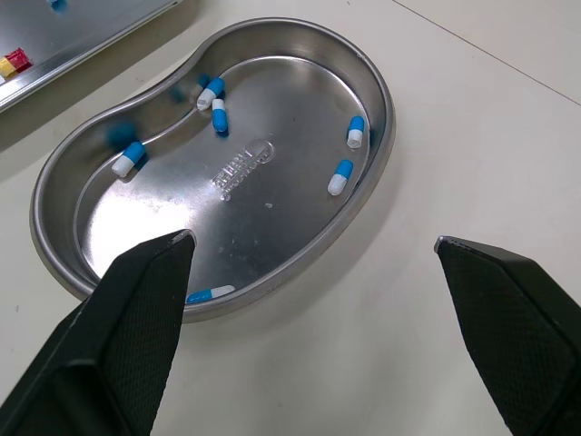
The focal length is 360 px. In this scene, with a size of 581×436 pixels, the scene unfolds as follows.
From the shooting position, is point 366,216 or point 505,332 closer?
point 505,332

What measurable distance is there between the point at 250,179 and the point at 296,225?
0.113 ft

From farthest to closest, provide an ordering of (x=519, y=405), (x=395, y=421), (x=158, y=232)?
1. (x=158, y=232)
2. (x=395, y=421)
3. (x=519, y=405)

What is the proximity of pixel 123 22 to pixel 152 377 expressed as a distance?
192mm

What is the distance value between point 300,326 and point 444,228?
8.7cm

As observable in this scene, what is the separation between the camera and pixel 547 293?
2.59 inches

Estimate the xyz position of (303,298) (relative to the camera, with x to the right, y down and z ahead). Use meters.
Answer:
(0.005, 0.034, 0.157)

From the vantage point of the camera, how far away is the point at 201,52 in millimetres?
182

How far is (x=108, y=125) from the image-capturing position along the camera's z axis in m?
0.16

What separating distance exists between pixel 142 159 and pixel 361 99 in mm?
123

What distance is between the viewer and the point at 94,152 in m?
0.17

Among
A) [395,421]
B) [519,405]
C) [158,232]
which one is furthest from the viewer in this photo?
[158,232]

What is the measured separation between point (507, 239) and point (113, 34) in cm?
22.6

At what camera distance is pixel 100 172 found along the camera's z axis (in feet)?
0.56

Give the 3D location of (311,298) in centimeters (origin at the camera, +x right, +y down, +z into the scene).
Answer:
(0.9, 3.4, 15.8)

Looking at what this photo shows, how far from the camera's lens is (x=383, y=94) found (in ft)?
0.59

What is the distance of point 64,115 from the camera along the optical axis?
19.0cm

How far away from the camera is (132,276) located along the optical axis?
0.224 feet

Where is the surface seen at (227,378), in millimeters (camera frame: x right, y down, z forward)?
(-25, 62, 140)

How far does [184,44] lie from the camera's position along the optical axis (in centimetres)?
22.0

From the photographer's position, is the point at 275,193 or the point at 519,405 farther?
the point at 275,193

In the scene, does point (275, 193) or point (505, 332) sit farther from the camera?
point (275, 193)

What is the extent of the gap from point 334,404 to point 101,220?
0.424 ft
